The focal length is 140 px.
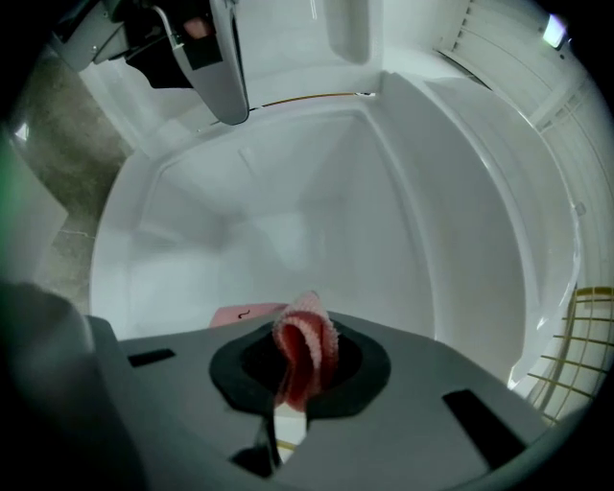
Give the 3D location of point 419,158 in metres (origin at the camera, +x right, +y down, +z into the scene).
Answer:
(0.088, -0.066, 0.087)

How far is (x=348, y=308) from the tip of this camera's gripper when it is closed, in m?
0.140

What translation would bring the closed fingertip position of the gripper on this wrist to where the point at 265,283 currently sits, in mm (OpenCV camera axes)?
(-68, 20, 141)

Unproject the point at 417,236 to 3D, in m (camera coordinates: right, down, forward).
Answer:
(0.075, -0.004, 0.085)

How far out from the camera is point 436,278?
7.3 cm

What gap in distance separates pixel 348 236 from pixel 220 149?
0.776ft

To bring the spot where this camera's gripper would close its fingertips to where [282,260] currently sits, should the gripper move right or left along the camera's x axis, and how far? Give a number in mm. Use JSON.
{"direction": "left", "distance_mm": 37}

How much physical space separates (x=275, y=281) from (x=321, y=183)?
188 mm

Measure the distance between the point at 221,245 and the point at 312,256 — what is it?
191mm

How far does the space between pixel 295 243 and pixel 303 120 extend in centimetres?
18.8

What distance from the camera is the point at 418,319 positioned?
0.265 feet

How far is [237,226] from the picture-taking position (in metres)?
0.283

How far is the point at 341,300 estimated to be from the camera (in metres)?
0.222

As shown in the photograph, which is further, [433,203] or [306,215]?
[306,215]

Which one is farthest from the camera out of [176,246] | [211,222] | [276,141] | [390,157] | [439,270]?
[211,222]

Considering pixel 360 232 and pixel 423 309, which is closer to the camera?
pixel 423 309

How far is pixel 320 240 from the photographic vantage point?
0.842ft

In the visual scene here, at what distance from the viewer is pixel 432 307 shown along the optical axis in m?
0.070

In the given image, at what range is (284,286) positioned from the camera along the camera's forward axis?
242mm

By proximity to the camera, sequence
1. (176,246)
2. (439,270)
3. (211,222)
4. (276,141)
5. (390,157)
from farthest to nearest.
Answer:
(211,222)
(176,246)
(276,141)
(390,157)
(439,270)

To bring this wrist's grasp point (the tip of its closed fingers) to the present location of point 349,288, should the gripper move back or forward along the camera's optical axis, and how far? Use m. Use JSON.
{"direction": "forward", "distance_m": 0.120}

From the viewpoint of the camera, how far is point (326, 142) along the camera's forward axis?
0.530ft

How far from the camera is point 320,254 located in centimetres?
25.0

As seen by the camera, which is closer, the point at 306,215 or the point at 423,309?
the point at 423,309

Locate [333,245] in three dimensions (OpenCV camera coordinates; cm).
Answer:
(4.6, 0.6, 25.1)

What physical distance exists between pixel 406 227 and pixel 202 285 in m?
0.313

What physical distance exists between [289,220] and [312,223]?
0.045 metres
